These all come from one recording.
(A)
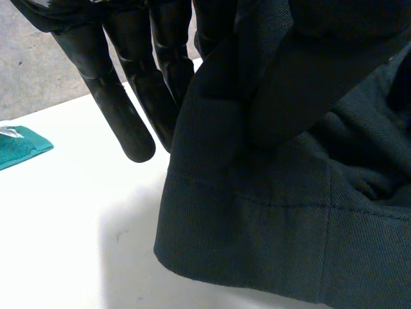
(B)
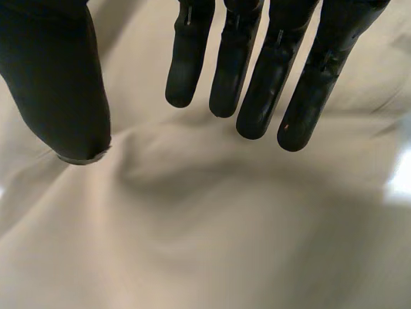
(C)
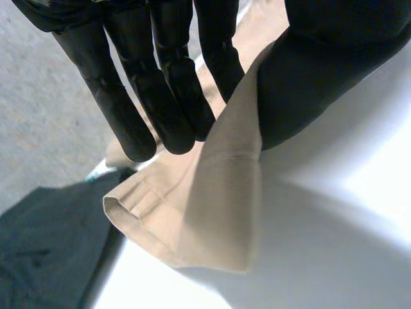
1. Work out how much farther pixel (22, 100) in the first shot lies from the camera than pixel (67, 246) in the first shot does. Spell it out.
Thirty-seven centimetres
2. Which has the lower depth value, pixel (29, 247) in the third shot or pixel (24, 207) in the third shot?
Pixel (29, 247) in the third shot
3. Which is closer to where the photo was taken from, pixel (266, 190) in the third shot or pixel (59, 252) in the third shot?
Pixel (266, 190) in the third shot
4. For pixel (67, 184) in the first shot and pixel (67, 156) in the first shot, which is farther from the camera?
Pixel (67, 156) in the first shot
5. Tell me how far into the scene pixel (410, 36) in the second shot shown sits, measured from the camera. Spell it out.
Forty-two centimetres
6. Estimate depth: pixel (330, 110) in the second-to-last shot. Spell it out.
Thirty-one centimetres
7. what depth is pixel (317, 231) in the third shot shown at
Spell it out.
Fifteen centimetres
